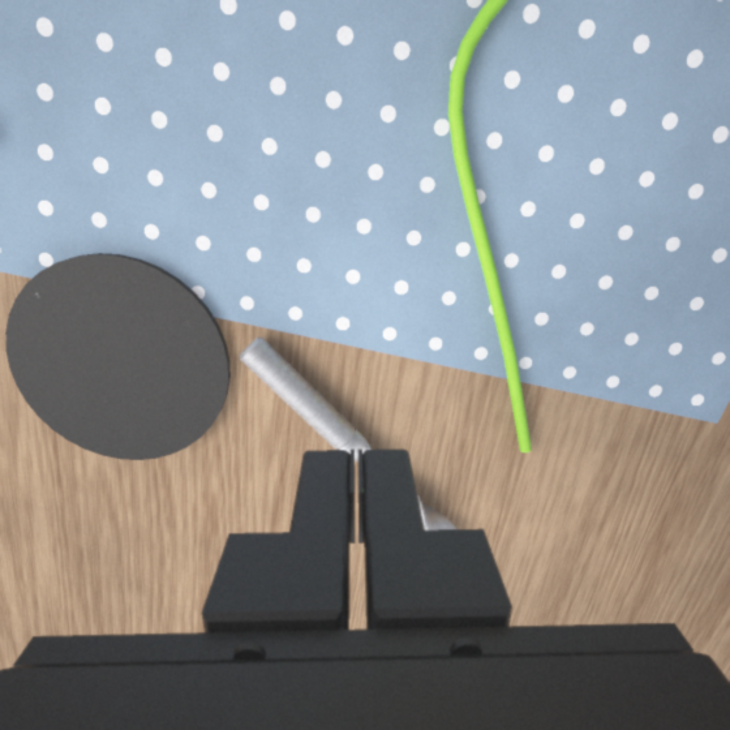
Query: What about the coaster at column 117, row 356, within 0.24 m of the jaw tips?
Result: yes
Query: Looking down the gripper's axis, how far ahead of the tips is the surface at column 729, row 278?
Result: about 0.072 m
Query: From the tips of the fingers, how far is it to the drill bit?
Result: about 0.065 m
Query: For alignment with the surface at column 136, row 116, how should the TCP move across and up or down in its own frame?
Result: 0.078 m to the left, then 0.099 m up
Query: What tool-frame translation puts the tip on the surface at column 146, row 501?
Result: 0.100 m to the left, then 0.065 m down, then 0.076 m forward
